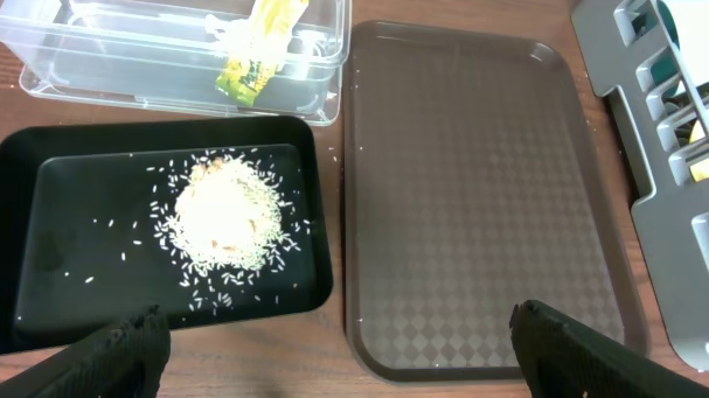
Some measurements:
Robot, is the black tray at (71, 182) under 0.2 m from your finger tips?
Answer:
No
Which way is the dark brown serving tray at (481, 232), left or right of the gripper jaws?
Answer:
Right
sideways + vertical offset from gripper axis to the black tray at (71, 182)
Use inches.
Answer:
9.9 in left, 3.1 in down
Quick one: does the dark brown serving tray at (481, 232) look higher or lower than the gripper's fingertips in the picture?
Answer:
Higher
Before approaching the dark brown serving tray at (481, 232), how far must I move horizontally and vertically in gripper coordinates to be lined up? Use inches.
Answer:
5.9 in right, 5.7 in down
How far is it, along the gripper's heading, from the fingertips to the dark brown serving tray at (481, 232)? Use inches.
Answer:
~10.5 in
